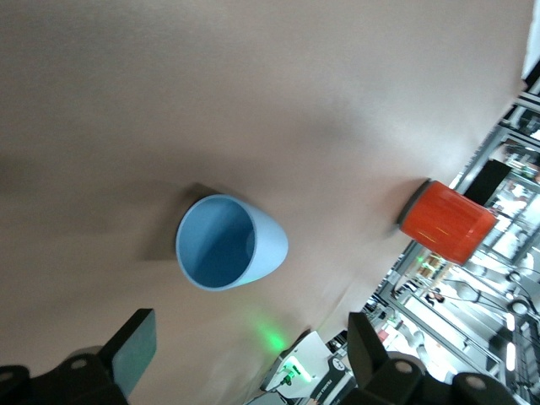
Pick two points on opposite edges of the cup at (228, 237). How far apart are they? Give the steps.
Actual size ≈ 8.4 cm
Endpoints: (214, 194), (243, 283)
Apparent size = √((243 − 214)² + (283 − 194)²) = 94 px
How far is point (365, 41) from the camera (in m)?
0.336
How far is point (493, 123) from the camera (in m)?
1.257
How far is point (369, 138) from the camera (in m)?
0.484
